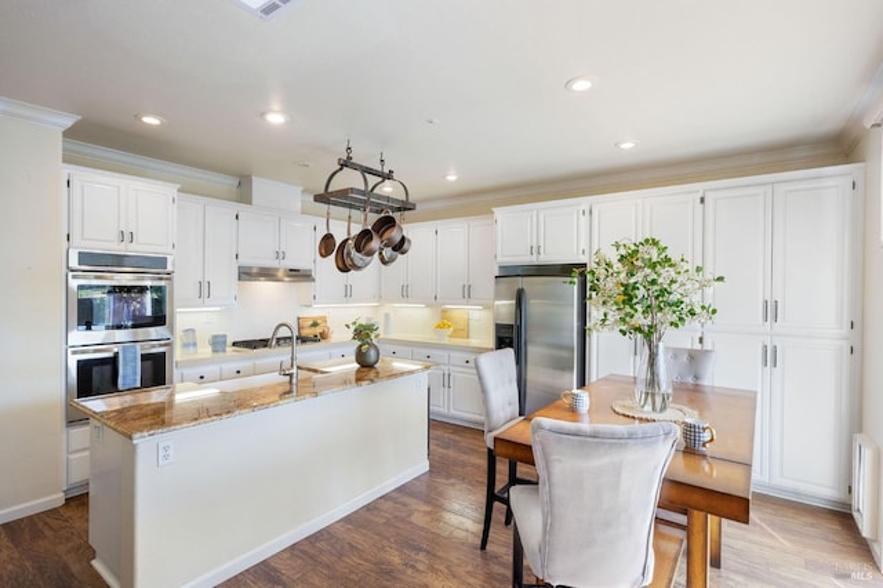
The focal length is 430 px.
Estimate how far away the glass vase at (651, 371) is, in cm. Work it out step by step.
Edge pixels: (653, 341), (654, 413)
Physical size: about 37.6 cm
Size in pixels = sqrt((654 - 653)^2 + (413 - 341)^2) = 72 px
Distance = focal length * physical size / size in pixels = 430 * 37.6 / 72 = 224.6 cm
